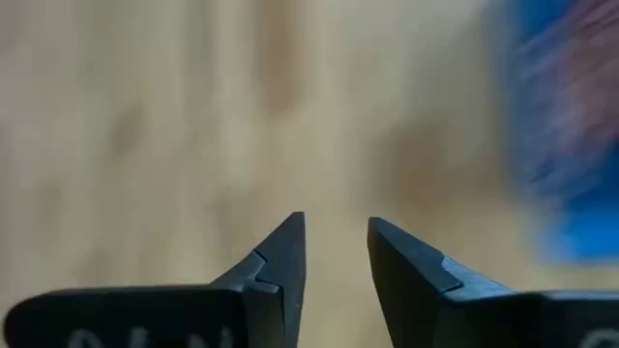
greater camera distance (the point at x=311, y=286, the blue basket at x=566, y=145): the point at x=311, y=286
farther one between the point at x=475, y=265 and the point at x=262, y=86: the point at x=262, y=86
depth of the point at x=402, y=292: 8 cm
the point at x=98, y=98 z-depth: 26 cm
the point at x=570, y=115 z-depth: 16 cm
